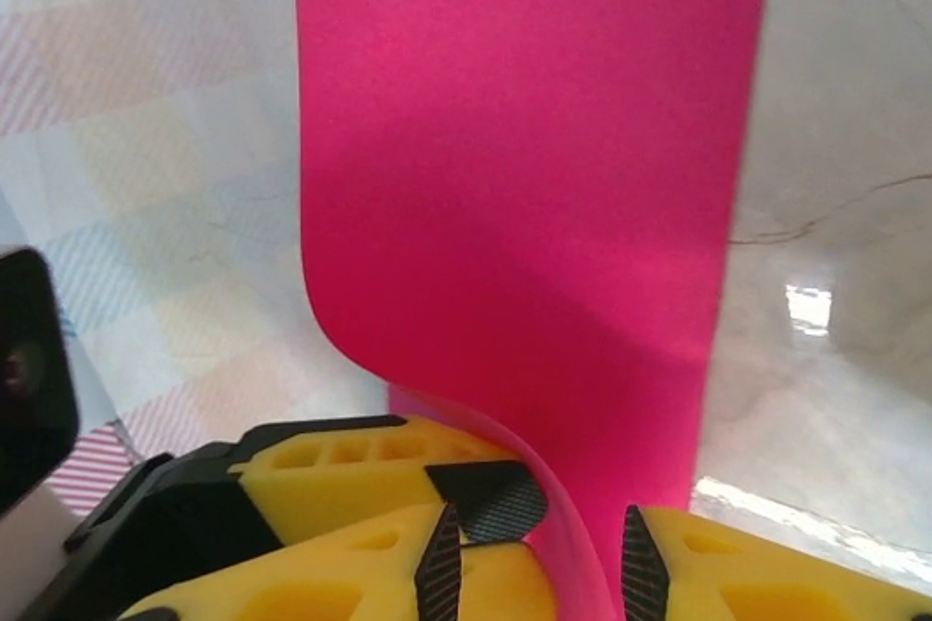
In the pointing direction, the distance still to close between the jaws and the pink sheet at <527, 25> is 50 mm.
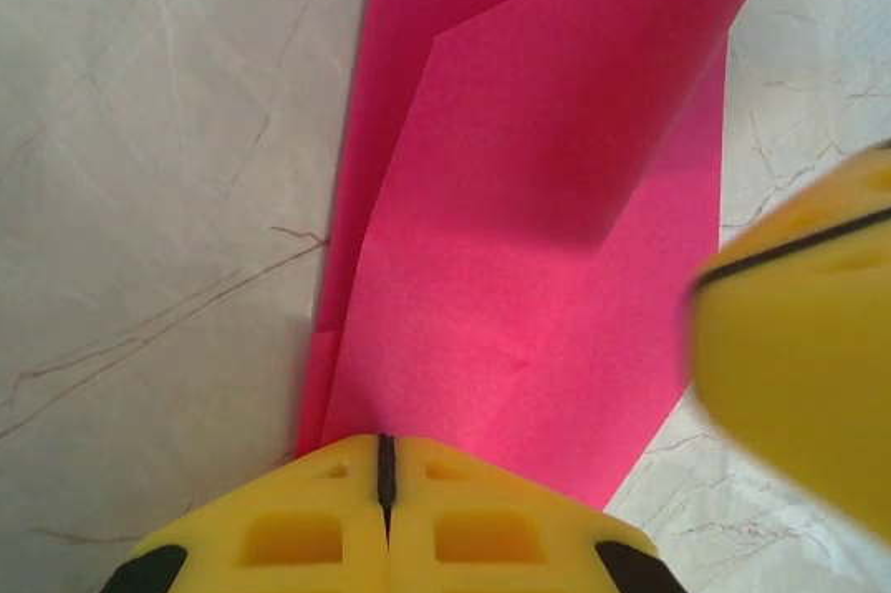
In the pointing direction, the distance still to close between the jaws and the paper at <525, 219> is 27 mm.
